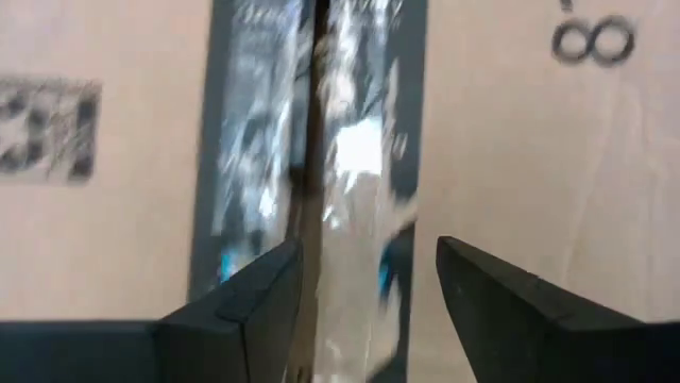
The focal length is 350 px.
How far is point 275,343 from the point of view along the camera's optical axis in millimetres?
75

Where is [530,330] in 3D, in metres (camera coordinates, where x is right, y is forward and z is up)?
(0.035, 0.063, -0.025)

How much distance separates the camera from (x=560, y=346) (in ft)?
0.184

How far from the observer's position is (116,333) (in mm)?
34

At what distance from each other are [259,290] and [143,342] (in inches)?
1.35

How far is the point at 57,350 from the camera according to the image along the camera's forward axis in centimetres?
3.4

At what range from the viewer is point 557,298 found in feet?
0.217

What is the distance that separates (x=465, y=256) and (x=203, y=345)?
0.067 meters

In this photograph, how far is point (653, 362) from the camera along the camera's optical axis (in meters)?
0.042

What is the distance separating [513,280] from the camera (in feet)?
0.245

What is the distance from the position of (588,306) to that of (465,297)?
0.093ft

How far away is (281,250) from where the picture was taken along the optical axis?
93 millimetres

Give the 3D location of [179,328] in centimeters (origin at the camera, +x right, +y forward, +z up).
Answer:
(-1.8, 3.8, -1.5)

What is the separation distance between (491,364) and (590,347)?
0.031 metres

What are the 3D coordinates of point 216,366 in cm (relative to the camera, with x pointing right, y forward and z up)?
(-1.8, 4.8, -2.4)

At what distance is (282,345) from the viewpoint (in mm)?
82
